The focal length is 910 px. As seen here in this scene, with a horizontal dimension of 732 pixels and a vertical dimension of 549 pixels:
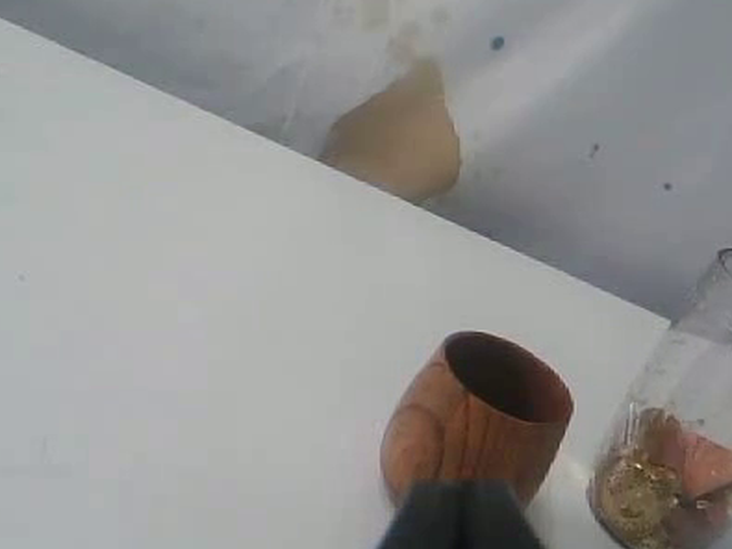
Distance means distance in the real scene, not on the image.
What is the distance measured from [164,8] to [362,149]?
0.192 meters

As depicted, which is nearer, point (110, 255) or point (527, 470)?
point (527, 470)

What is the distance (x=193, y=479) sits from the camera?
380mm

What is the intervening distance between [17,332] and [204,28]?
0.407 metres

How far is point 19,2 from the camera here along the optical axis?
0.770 m

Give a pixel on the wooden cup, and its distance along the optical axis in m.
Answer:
[480,414], 0.363 m

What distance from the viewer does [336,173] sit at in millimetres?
742

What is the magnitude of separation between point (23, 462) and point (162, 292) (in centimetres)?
15.1

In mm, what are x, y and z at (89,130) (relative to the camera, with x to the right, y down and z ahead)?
(-182, -95, 627)

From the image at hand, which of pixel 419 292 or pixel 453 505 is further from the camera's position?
pixel 419 292

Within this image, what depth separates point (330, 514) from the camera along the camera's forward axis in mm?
393

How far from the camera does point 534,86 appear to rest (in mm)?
732

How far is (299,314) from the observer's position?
0.529m

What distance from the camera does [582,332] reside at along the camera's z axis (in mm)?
668

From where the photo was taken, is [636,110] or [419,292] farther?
[636,110]

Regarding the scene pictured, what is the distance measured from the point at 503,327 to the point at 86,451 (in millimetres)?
325

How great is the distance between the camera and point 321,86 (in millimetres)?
763

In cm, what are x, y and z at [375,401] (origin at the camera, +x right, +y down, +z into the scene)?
(0.5, 6.7, 48.0)
